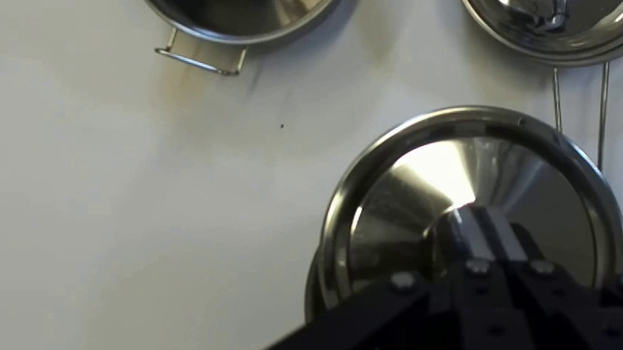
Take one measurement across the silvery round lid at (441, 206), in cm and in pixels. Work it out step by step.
Actual size ≈ 9.9 cm
Edges: (323, 221), (609, 187)
Size in the image = √((609 − 323)² + (221 − 187)²) = 288 px
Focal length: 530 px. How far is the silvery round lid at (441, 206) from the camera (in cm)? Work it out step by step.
Distance from the camera = focal length × actual size ÷ size in the image = 530 × 9.9 ÷ 288 = 18.2 cm
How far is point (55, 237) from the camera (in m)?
0.249
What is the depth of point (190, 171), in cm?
24.5
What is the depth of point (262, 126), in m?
0.243
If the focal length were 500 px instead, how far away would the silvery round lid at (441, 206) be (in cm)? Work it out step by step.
Distance from the camera = focal length × actual size ÷ size in the image = 500 × 9.9 ÷ 288 = 17.2 cm
